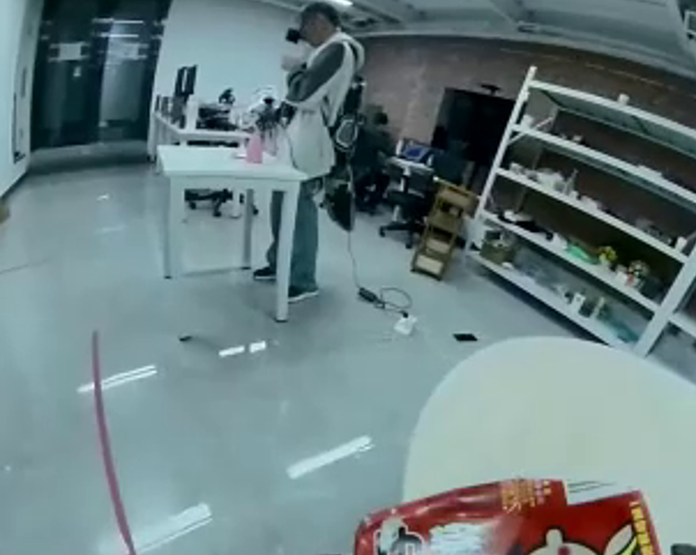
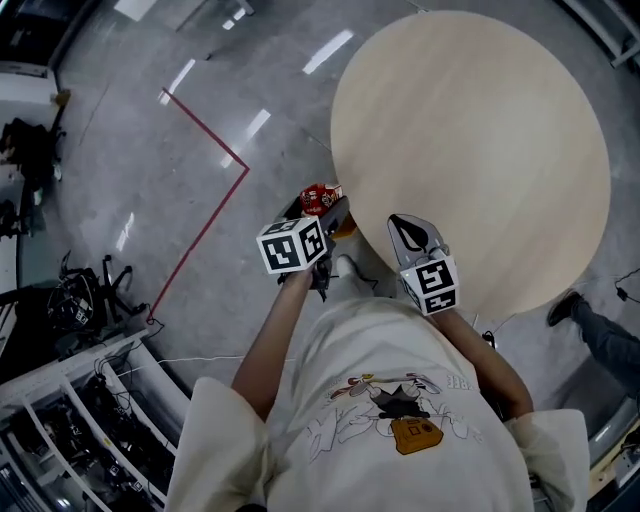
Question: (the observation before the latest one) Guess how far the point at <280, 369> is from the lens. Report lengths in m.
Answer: About 1.627 meters.

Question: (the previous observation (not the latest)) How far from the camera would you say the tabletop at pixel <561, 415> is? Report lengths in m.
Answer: About 0.423 meters.

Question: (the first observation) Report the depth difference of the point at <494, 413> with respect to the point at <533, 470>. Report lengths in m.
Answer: About 0.094 meters.

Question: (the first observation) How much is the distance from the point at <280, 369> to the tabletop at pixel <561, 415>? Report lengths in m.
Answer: About 1.371 meters.

